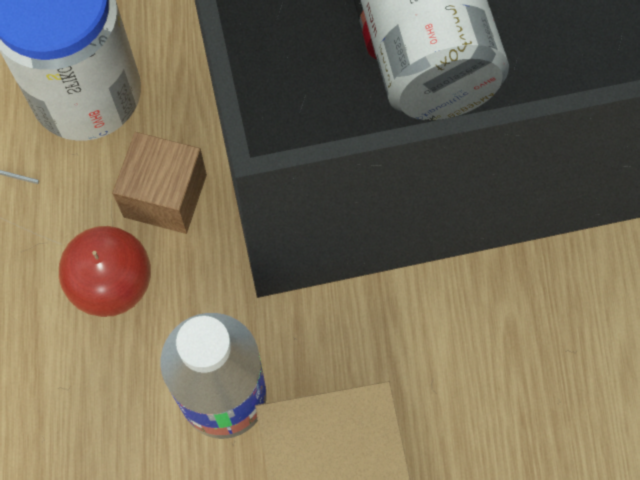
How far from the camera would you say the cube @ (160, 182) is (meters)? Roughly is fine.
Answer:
0.77 metres
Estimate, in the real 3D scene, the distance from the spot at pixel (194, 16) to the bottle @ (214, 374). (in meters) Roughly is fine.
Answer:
0.35 metres
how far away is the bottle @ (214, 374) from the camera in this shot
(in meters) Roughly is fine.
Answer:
0.64 metres
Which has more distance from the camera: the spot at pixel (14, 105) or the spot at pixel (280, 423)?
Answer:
the spot at pixel (14, 105)
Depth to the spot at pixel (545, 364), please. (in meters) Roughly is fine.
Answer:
0.77 metres
